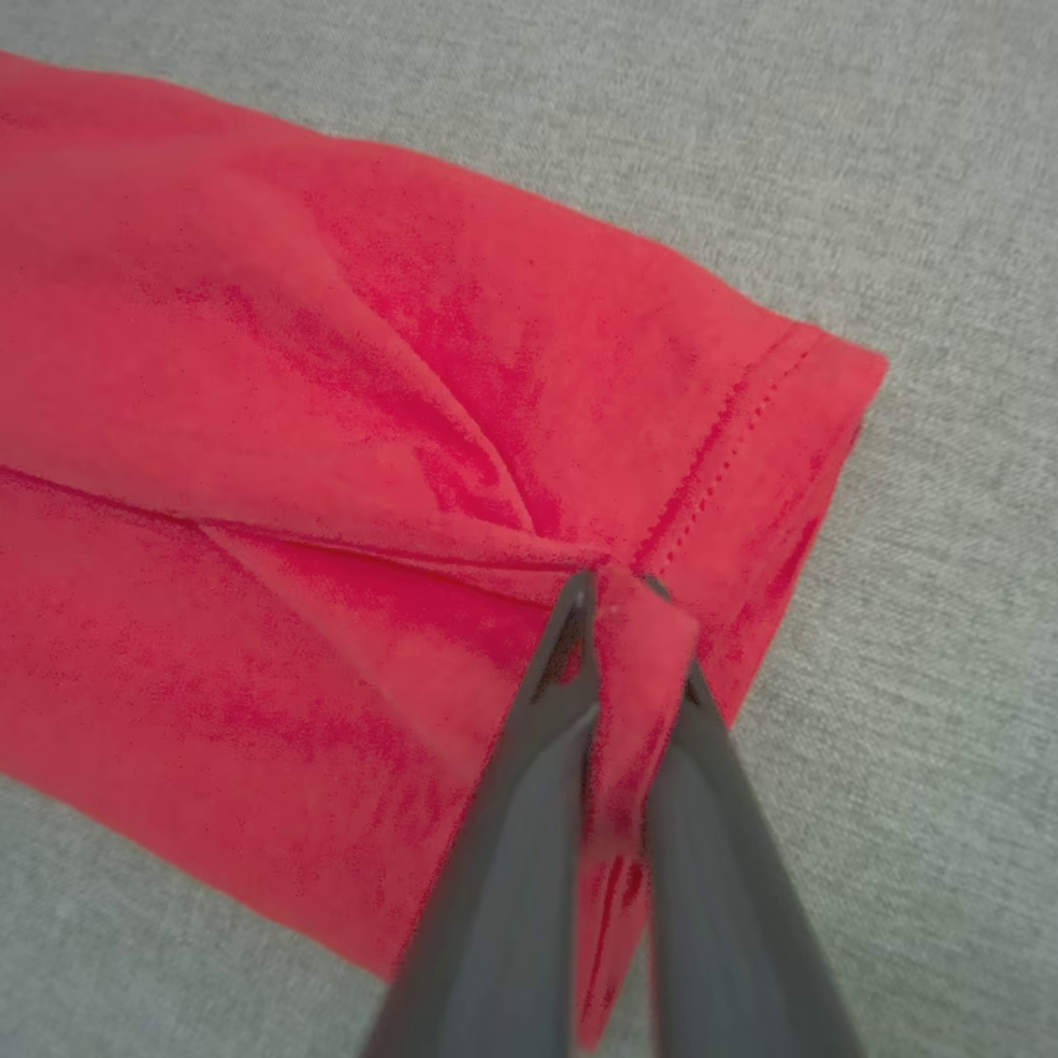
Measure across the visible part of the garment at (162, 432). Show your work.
True size ≈ 13.6 cm
Edges: (17, 778), (291, 125)
Size in pixels = √((291 - 17)² + (778 - 125)²) = 708 px
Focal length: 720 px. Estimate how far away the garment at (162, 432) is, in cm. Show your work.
Depth = focal length · true size / size in pixels = 720 · 13.6 / 708 = 13.8 cm
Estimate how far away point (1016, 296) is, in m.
0.133
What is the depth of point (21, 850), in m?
0.136
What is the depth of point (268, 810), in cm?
12.6
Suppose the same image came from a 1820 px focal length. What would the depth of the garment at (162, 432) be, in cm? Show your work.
Depth = focal length · true size / size in pixels = 1820 · 13.6 / 708 = 35.0 cm
